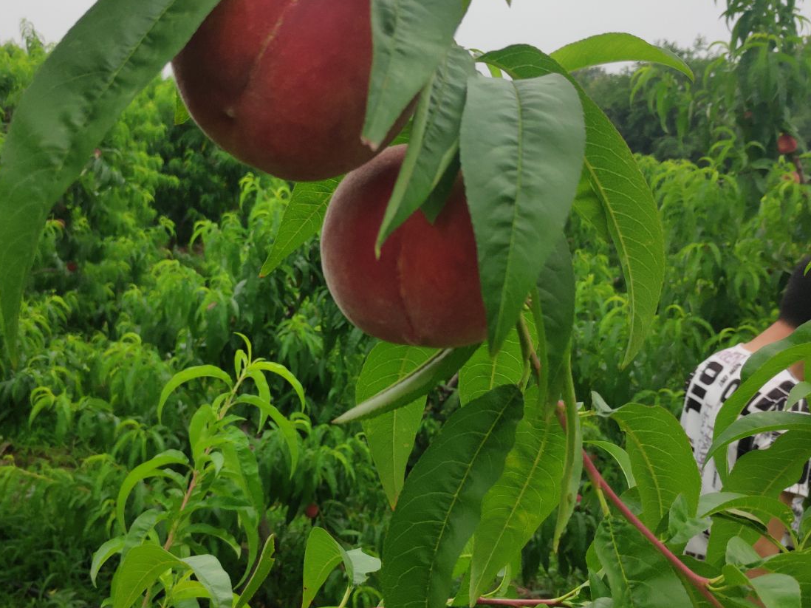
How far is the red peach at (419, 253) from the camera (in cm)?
30.3
